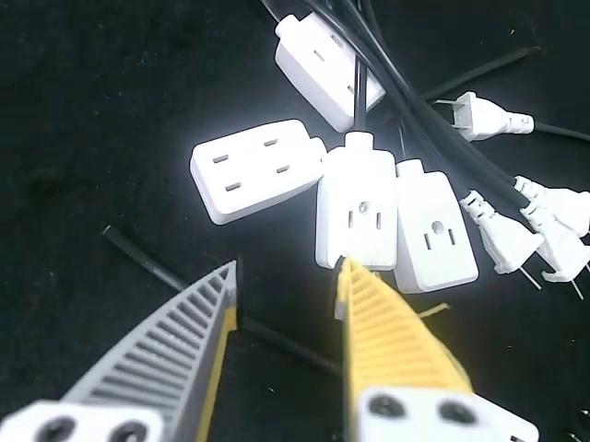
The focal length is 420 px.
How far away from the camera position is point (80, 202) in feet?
0.55

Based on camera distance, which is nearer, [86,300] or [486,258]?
[86,300]

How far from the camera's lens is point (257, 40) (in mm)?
198

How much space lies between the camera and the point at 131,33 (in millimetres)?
186

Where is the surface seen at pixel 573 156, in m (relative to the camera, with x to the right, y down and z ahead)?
(0.150, -0.030, 0.218)

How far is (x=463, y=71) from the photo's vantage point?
217 millimetres

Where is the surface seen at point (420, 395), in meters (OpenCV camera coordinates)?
(0.023, 0.030, 0.070)

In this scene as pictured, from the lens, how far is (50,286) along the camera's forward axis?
0.517 ft

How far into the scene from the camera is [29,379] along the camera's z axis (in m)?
0.15

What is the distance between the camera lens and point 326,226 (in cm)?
16.5

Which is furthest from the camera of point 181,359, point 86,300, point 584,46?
point 584,46

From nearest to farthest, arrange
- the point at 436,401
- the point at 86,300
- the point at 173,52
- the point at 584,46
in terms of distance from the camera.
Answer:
the point at 436,401 → the point at 86,300 → the point at 173,52 → the point at 584,46

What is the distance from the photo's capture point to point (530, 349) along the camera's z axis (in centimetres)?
18.9

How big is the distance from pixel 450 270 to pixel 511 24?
152 millimetres

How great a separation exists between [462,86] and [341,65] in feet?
0.24

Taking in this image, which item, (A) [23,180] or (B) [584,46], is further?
(B) [584,46]

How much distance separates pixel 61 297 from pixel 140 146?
0.218 ft

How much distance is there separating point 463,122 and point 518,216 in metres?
0.05

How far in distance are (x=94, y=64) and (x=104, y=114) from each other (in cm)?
2.3

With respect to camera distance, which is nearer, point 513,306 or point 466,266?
point 466,266

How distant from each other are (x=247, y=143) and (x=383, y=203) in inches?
2.31

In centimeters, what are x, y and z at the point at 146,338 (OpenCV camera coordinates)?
(-3.1, 2.8, 9.4)

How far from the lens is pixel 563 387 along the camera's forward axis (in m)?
0.19
